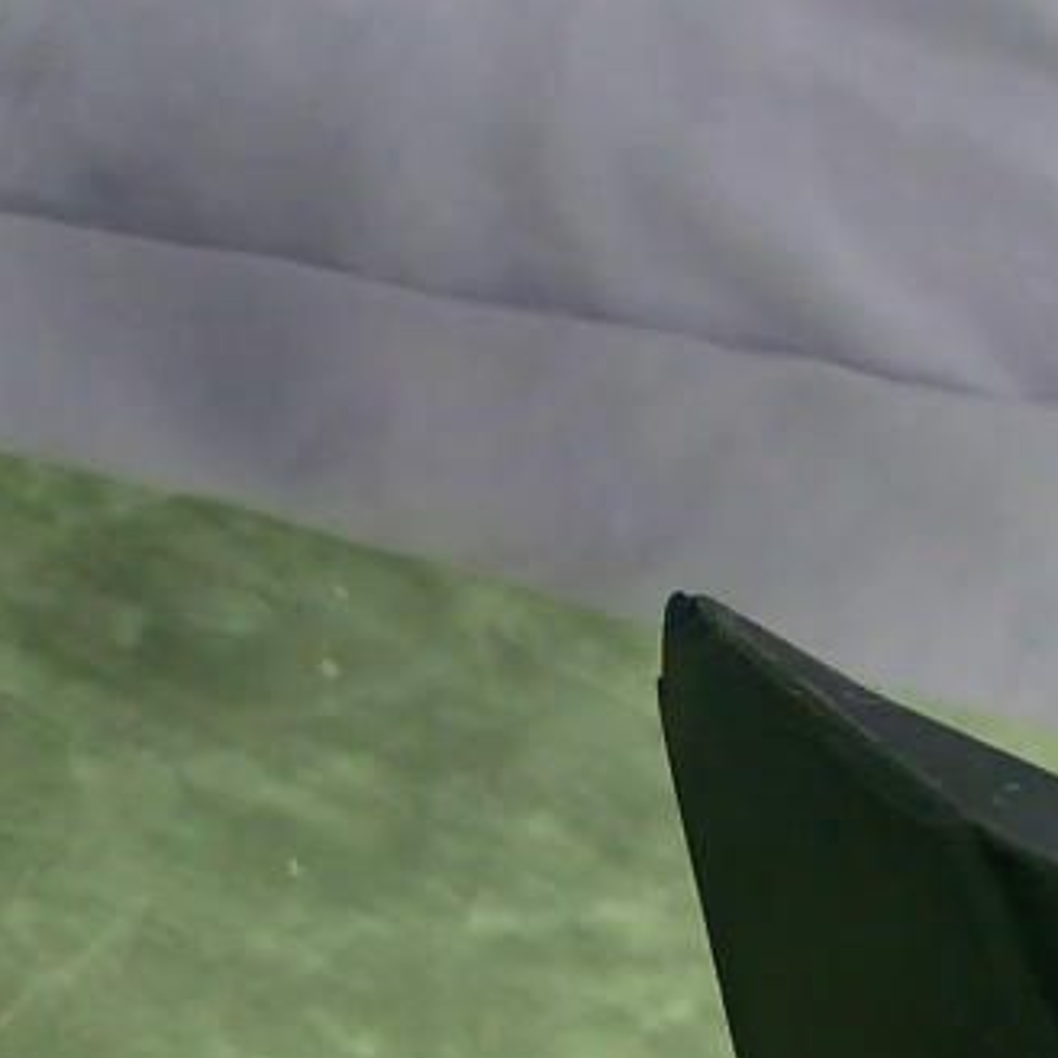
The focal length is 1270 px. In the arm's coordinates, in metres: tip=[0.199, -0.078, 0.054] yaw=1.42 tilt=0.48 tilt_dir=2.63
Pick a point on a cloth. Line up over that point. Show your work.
Cloth: pixel (759, 149)
Going straight down, the gripper lands at: (249, 448)
Gap right in the picture ≈ 0.075 m
Gap up in the picture ≈ 0.044 m
Picture right, in the arm's axes = (cos(yaw), sin(yaw)) = (cos(1.42), sin(1.42)) = (0.150, 0.989)
Picture up, in the arm's axes = (-sin(yaw), cos(yaw)) = (-0.989, 0.150)
Move = gap right · picture right + gap up · picture up = 0.075 · (0.150, 0.989) + 0.044 · (-0.989, 0.150) = (-0.032, 0.081) m
Target = tip + move = (0.199, -0.078) + (-0.032, 0.081) = (0.167, 0.003) m
Distance to move = √((-0.032)² + 0.081²) = 0.087 m
Already lined up (within 0.02 m)? 0.087 ≥ 0.02, so no
